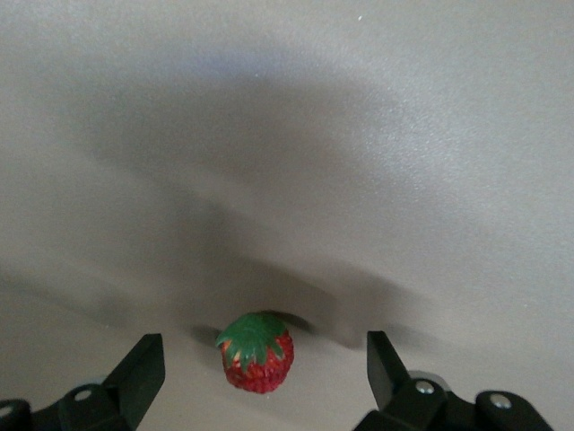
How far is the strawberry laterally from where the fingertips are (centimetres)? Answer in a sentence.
Laterally, the strawberry lies away from the gripper tips by 0.2 cm left.

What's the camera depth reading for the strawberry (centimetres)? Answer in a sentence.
The z-distance from the camera to the strawberry is 14.2 cm.

